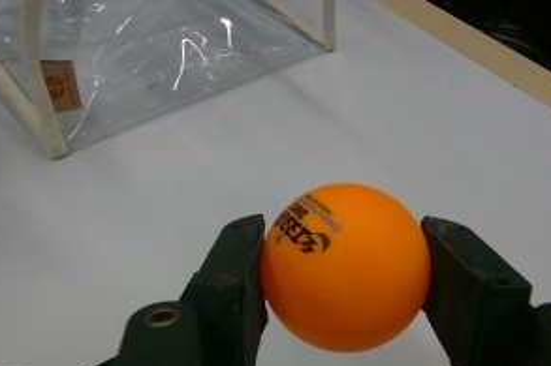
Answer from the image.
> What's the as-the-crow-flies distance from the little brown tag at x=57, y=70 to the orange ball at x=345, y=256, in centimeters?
Just about 25.4 cm.
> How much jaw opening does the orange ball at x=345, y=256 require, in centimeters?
roughly 3.4 cm
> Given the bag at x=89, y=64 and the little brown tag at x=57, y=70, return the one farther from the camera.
Farther: the bag
